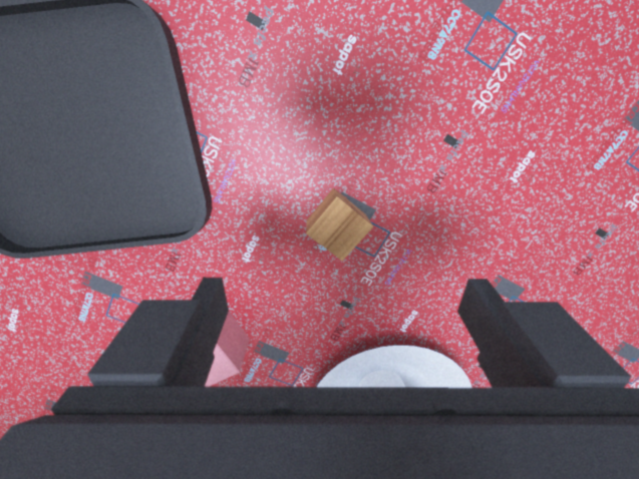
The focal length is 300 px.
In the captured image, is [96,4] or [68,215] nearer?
[96,4]

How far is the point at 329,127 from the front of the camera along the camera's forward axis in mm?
222

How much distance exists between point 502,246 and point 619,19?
173mm

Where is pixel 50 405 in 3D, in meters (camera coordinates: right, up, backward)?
(-0.278, -0.171, -0.307)

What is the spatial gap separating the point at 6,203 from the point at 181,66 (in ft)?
0.581

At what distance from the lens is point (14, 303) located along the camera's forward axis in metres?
0.265

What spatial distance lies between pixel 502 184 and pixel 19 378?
0.484m

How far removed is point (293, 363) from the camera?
0.973 ft

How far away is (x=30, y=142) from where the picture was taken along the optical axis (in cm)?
21.7

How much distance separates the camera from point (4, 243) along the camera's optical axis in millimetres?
237

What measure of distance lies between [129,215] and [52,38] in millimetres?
124

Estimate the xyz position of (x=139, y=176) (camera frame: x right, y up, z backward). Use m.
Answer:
(-0.138, 0.048, -0.227)

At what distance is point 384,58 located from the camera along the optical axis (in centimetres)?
20.7

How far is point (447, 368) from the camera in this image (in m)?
0.281

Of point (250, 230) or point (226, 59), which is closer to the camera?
point (226, 59)

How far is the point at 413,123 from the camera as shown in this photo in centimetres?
22.2

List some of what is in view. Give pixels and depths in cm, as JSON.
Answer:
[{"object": "cube", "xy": [337, 224], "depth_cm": 21.2}, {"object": "tray", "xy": [93, 130], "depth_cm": 21.5}]
